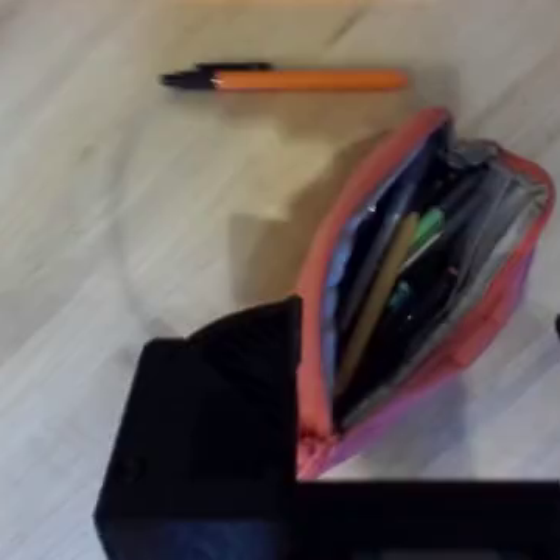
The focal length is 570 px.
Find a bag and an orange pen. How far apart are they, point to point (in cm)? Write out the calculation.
Bag: at (427, 235), depth ≈ 29.2 cm
Orange pen: at (231, 77), depth ≈ 30.2 cm
Gap in the image plane ≈ 13.3 cm
Depth gap = 30.2 − 29.2 = 1.0 cm
Distance = √(gap in the image plane² + depth gap²) = √(13.3² + 1.0²) = 13.3 cm
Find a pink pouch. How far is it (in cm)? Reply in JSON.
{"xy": [455, 343], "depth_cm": 27.7}
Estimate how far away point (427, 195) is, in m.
0.289
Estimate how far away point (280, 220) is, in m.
0.330
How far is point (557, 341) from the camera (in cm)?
35.2
